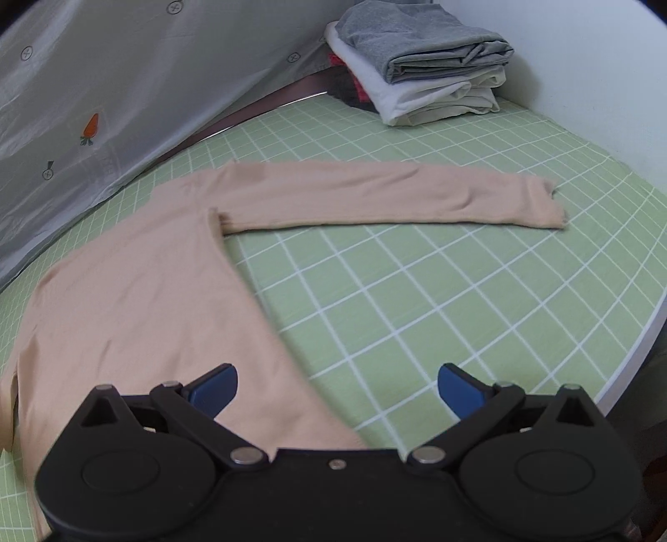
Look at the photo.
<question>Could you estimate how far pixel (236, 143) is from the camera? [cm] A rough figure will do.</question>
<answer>48 cm</answer>
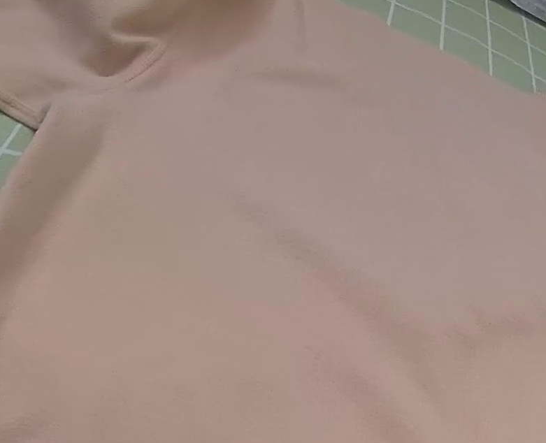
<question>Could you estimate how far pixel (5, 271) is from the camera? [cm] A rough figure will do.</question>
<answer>19 cm</answer>
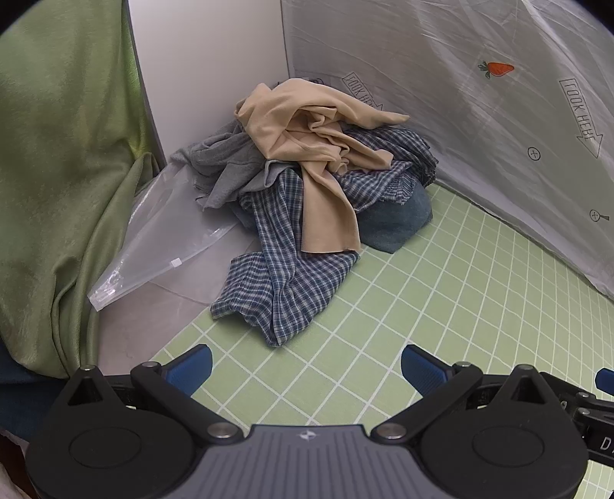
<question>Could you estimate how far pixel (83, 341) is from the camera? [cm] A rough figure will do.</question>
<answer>28 cm</answer>
